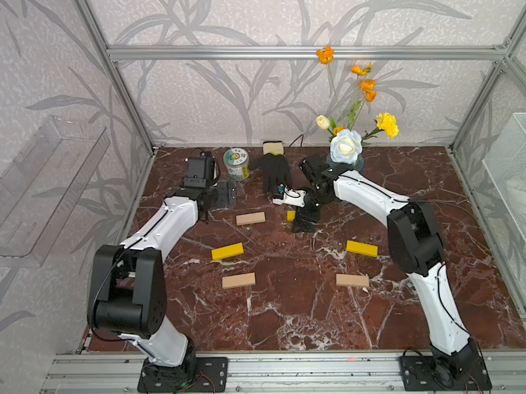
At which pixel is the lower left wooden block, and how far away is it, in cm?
(246, 279), 89.5 cm
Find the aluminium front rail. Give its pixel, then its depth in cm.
(66, 375), 76.7 cm
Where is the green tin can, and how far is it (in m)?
(236, 159), 1.084 m
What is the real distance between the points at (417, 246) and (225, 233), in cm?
59.6
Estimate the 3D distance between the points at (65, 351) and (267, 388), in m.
0.523
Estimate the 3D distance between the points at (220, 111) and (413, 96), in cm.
68.1
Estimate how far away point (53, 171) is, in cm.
78.6
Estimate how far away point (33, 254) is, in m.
0.557
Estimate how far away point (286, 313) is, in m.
0.845
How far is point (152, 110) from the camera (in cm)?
114.3
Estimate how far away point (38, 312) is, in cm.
73.4
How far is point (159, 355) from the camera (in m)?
0.576
